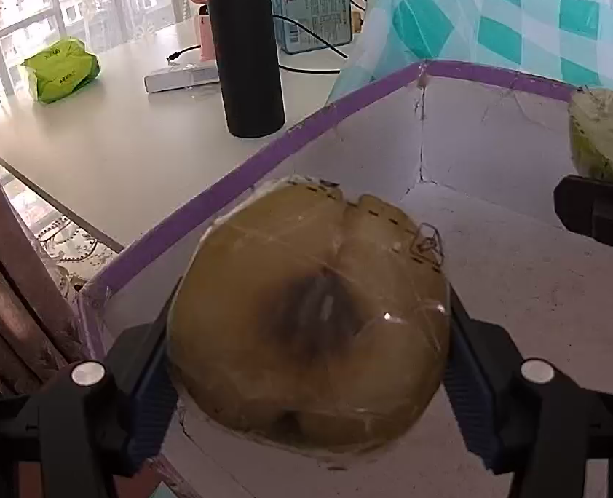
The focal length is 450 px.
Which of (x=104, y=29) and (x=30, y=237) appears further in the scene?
(x=104, y=29)

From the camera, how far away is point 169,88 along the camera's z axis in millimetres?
616

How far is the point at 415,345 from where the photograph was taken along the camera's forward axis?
3.62 inches

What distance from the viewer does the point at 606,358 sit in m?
0.243

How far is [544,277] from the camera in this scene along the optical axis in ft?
0.992

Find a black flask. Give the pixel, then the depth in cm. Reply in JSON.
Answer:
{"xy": [241, 30], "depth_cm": 40.0}

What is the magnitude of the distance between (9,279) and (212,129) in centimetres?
40.1

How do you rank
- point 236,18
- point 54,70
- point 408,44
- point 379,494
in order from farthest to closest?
point 54,70 → point 236,18 → point 408,44 → point 379,494

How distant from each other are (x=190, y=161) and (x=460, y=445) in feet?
1.215

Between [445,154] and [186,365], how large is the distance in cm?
33.2

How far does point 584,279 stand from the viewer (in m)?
0.292

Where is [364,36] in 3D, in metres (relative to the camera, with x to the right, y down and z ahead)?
(0.046, -0.165, 0.321)

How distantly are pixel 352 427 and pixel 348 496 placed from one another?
15.7cm

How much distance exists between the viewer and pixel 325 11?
0.660m

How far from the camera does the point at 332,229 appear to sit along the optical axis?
9.8 centimetres

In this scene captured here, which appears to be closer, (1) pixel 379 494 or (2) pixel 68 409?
(2) pixel 68 409

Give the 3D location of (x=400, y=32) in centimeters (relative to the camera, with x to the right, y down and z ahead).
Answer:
(8.1, -18.2, 34.5)

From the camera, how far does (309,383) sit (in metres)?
0.092
